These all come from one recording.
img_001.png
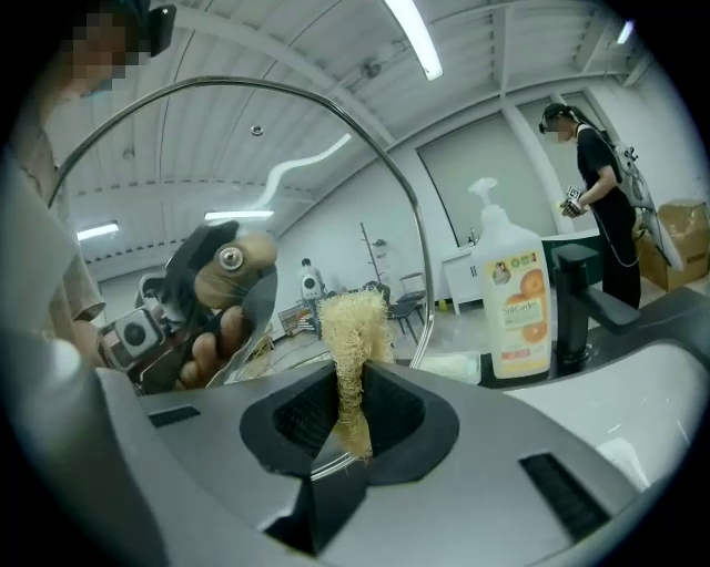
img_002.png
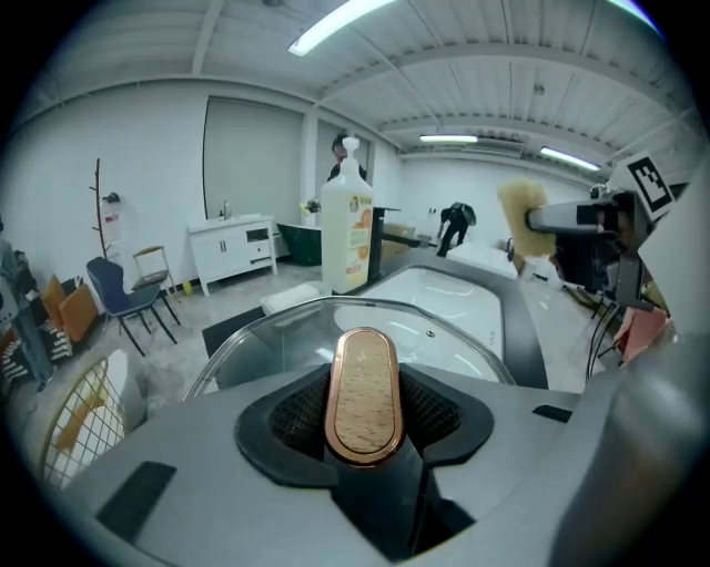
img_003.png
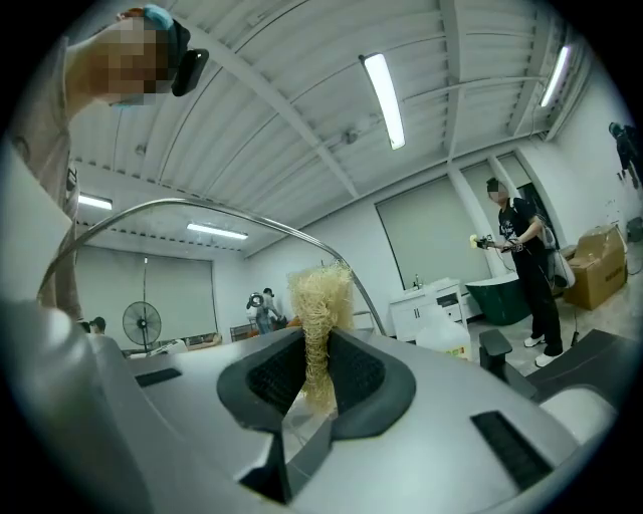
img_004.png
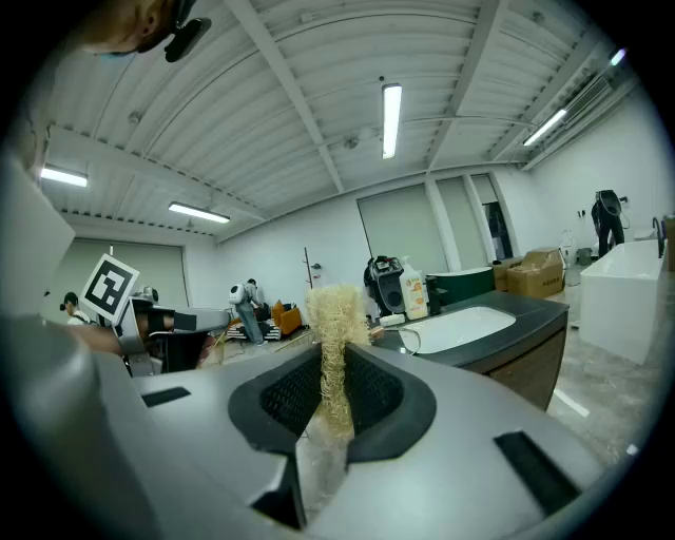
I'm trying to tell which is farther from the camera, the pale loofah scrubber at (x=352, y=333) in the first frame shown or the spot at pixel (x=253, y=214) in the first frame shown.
Looks like the spot at pixel (x=253, y=214) in the first frame shown.

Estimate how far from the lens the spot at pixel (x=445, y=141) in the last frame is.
Looks like 1.94 m.

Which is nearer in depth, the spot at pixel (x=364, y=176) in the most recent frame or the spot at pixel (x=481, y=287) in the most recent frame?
The spot at pixel (x=481, y=287) in the most recent frame is nearer.

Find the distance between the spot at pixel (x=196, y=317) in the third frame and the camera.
Around 3.06 m.

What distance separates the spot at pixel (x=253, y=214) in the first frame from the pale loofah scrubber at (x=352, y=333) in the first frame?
The distance is about 3.31 m.

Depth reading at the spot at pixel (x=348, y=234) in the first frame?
About 3.25 m from the camera.

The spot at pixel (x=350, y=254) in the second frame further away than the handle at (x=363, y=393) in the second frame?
Yep

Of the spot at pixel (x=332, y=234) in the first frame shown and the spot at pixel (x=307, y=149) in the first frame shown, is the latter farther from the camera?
Nope

